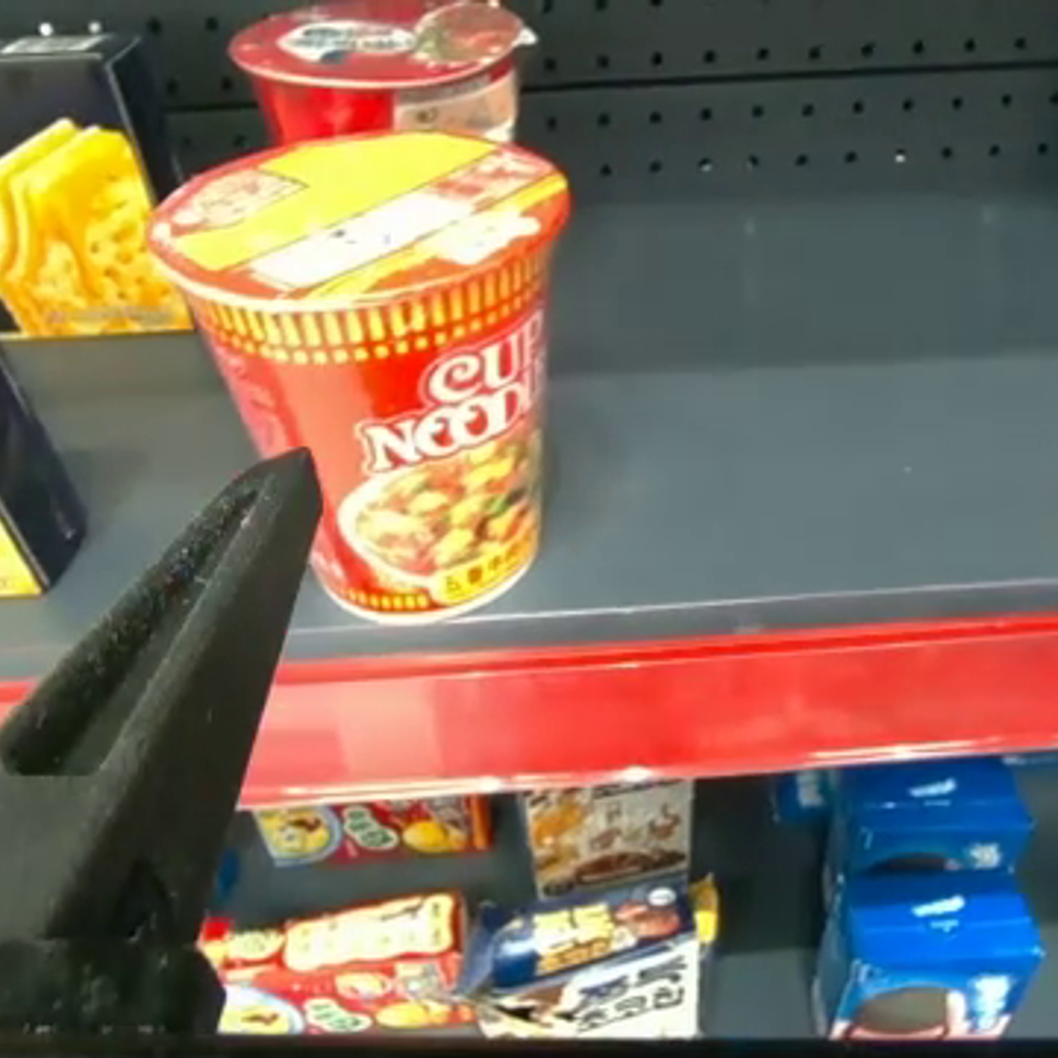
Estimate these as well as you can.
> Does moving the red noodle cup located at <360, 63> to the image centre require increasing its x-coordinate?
yes
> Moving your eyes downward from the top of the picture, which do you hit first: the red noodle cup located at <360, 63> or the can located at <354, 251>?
the red noodle cup
